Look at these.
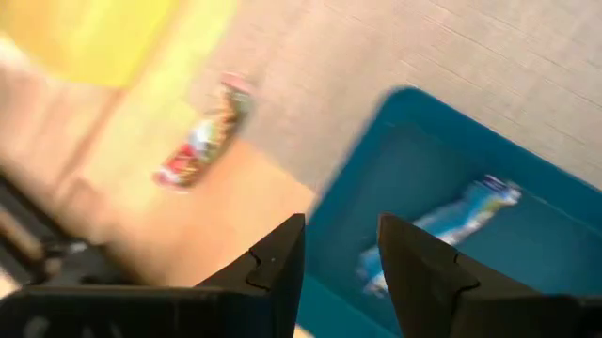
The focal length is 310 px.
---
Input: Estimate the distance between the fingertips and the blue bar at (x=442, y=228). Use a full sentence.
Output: From the end effector fingertips to the blue bar at (x=442, y=228) it is 7.2 in.
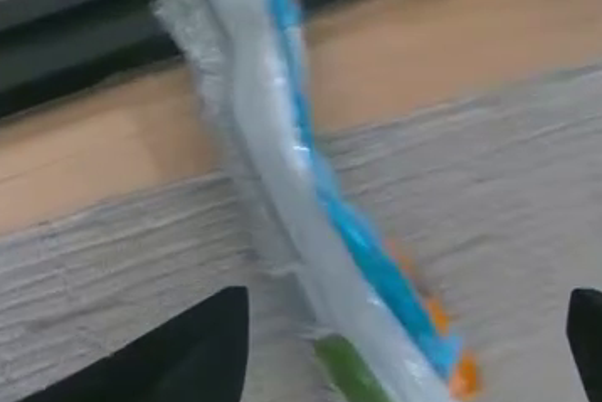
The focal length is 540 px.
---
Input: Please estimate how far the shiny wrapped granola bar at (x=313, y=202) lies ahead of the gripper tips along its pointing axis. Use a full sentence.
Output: Along the tool axis, the shiny wrapped granola bar at (x=313, y=202) sits beyond the tool tip by 0.5 in.
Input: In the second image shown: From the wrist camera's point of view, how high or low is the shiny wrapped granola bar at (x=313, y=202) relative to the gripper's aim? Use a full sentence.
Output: The vertical component of the shiny wrapped granola bar at (x=313, y=202)'s offset from the gripper axis, in the wrist image, is 0.9 in up.
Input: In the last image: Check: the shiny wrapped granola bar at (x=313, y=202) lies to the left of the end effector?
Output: yes
